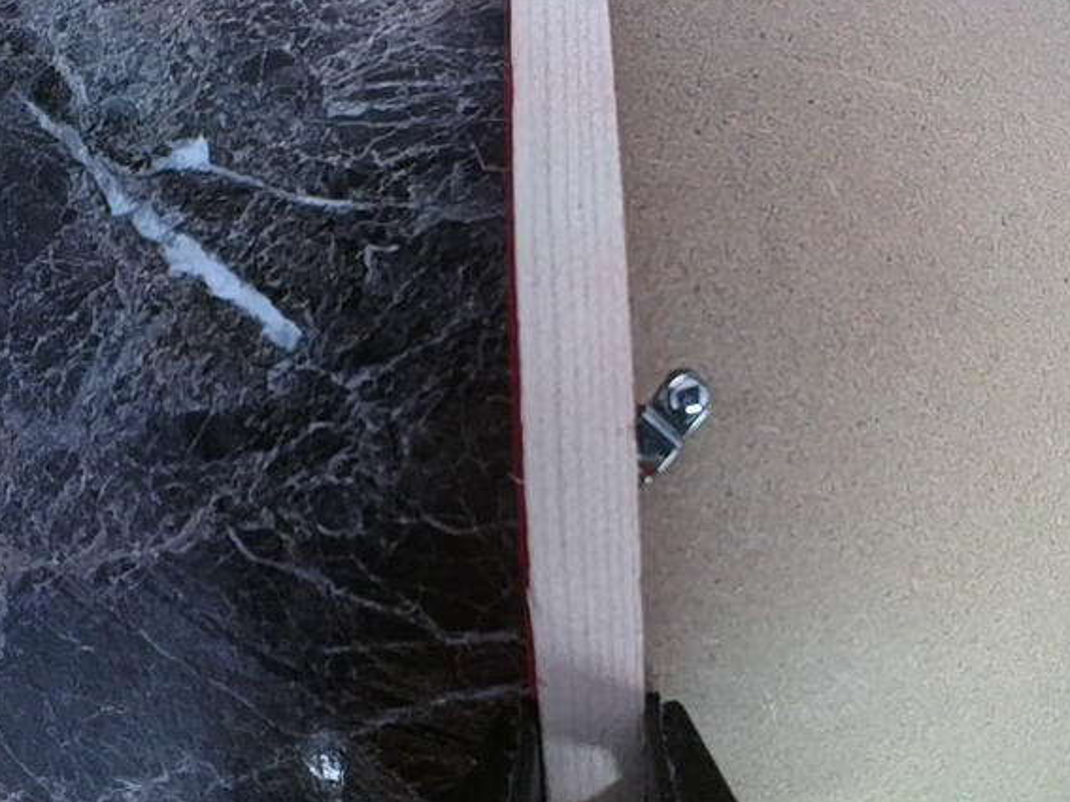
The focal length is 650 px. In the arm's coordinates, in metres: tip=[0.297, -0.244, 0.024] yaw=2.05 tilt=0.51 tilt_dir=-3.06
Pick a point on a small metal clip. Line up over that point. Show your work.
Small metal clip: pixel (667, 421)
Where the gripper would land: (585, 715)
Offset right in the image ≈ 0.013 m
Offset up in the image ≈ 0.049 m
Image right, in the arm's axes = (cos(yaw), sin(yaw)) = (cos(2.05), sin(2.05)) = (-0.461, 0.887)
Image up, in the arm's axes = (-sin(yaw), cos(yaw)) = (-0.887, -0.461)
Move = offset right * image right + offset up * image up = 0.013 * (-0.461, 0.887) + 0.049 * (-0.887, -0.461) = (-0.049, -0.011) m
Goal = tip + move = (0.297, -0.244) + (-0.049, -0.011) = (0.248, -0.255) m
Length of the move = sqrt((-0.049)^2 + (-0.011)^2) = 0.050 m
Lined up already (within 0.02 m)? 0.050 >= 0.02, so no
